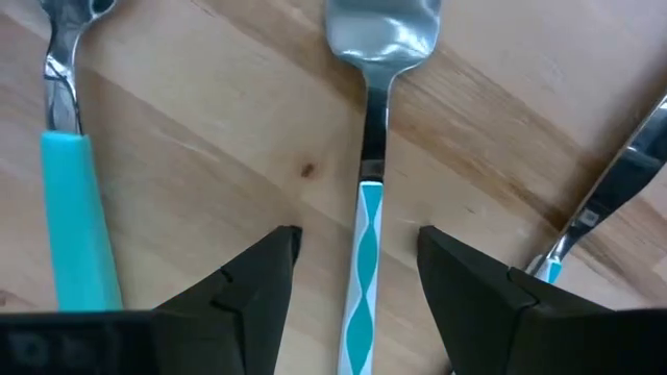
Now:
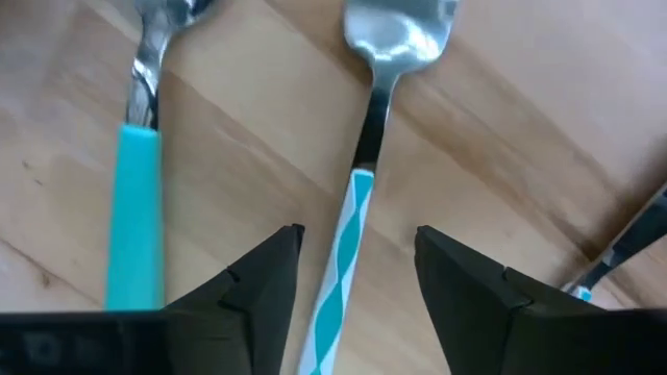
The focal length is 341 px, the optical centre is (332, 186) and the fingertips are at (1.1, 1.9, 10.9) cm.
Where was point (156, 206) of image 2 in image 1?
[95, 214]
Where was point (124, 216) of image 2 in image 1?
[60, 226]
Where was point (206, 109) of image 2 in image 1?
[137, 107]
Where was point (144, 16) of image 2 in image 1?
[52, 14]
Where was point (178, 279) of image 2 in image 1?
[135, 284]
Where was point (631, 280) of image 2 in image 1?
[603, 247]
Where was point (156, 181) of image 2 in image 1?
[93, 187]
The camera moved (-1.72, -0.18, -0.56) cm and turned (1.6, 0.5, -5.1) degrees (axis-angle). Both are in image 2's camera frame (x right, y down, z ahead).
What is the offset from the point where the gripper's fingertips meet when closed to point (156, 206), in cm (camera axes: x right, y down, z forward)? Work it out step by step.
Same point in image 1: (95, 214)
Lens distortion: small
With the camera's turn undone = (95, 214) rotated by (-1.6, -0.5, 5.1) degrees = (88, 202)
Disparity in x = 88 - 156 = -68 px
Pixels from centre = 88 - 332 = -244 px
Depth = (focal length * move right - pixels from centre * move ahead) / disparity = (341 * (-1.72) - (-244) * (-0.56)) / (-68) = (-586.52 - 136.64) / (-68) = -723.16 / (-68) = 10.6 cm
Right of the camera = (x - centre x) * depth / focal length = (156 - 332) * 10.6 / 341 = -5.5 cm
Down from the camera = (y - centre y) * depth / focal length = (206 - 186) * 10.6 / 341 = 0.6 cm
Offset = (right, down, depth) - fingertips = (-5.5, 0.6, 10.6) - (1.1, 1.9, 10.9) = (-6.6, -1.3, -0.3) cm
Between the fingers? no
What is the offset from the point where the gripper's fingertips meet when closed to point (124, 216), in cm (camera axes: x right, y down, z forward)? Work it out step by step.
Same point in image 1: (60, 226)
Lens distortion: small
With the camera's turn undone = (60, 226) rotated by (-1.6, -0.5, 5.1) degrees = (51, 211)
Disparity in x = 51 - 124 = -73 px
Pixels from centre = 51 - 332 = -281 px
Depth = (focal length * move right - pixels from centre * move ahead) / disparity = (341 * (-1.72) - (-281) * (-0.56)) / (-73) = (-586.52 - 157.36) / (-73) = -743.88 / (-73) = 10.2 cm
Right of the camera = (x - centre x) * depth / focal length = (124 - 332) * 10.2 / 341 = -6.2 cm
Down from the camera = (y - centre y) * depth / focal length = (216 - 186) * 10.2 / 341 = 0.9 cm
Offset = (right, down, depth) - fingertips = (-6.2, 0.9, 10.2) - (1.1, 1.9, 10.9) = (-7.3, -1.0, -0.7) cm
Between the fingers? no
